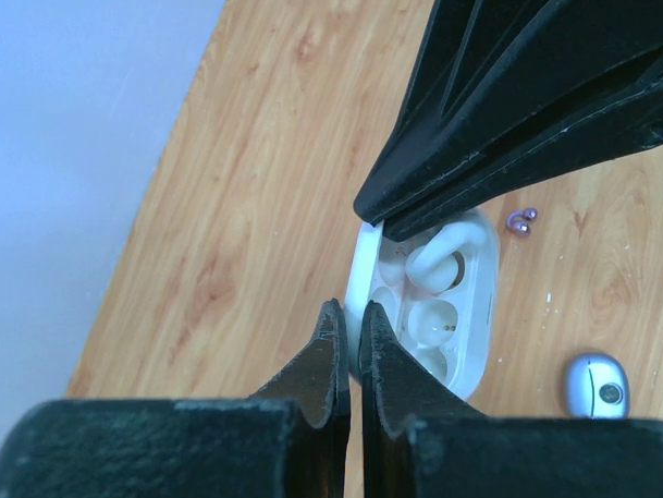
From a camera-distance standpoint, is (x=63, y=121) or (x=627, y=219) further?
(x=63, y=121)

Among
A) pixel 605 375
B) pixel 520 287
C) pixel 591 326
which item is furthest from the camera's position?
pixel 520 287

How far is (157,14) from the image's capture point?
0.572 meters

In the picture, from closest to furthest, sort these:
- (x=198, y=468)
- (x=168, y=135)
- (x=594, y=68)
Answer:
(x=198, y=468), (x=594, y=68), (x=168, y=135)

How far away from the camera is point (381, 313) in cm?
13.1

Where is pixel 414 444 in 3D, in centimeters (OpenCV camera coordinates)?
(0.7, 1.6, 3.7)

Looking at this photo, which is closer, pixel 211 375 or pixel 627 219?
pixel 627 219

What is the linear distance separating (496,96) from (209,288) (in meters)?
0.482

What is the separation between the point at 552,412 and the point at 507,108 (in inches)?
14.15

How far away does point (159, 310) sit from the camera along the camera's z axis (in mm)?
560

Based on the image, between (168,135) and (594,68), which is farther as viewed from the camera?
(168,135)

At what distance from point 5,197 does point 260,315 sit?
271mm

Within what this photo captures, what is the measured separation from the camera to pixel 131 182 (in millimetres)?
596

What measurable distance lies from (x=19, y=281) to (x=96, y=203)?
11.6 centimetres

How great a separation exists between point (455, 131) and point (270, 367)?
0.418m

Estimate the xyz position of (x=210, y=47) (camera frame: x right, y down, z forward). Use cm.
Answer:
(-15.9, -26.8, 63.9)

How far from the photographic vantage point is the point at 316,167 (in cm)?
53.1

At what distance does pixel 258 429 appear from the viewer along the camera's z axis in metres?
0.034

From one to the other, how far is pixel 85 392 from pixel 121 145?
0.969 ft

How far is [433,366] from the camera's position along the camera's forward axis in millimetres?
140

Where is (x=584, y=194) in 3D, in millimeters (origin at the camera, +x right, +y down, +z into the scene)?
(232, -50, 416)

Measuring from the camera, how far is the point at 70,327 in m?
0.568

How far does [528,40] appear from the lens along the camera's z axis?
0.291ft
